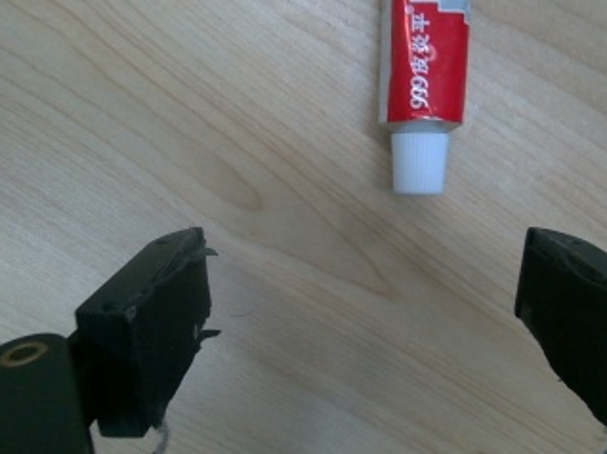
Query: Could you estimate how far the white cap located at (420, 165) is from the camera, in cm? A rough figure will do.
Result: 10
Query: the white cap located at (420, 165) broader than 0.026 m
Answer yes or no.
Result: No.
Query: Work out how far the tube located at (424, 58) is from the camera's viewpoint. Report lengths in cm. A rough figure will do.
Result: 10
